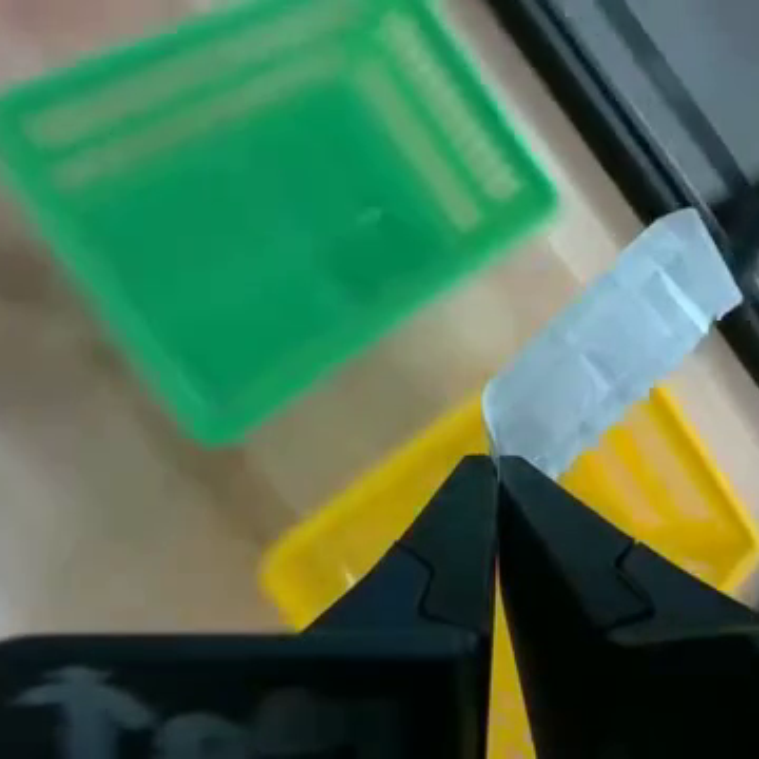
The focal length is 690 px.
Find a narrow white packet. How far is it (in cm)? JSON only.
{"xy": [589, 367], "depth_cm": 12.6}
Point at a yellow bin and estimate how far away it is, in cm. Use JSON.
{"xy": [646, 477], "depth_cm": 27.6}
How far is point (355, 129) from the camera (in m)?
0.280
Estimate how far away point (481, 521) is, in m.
0.083
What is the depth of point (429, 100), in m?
0.259
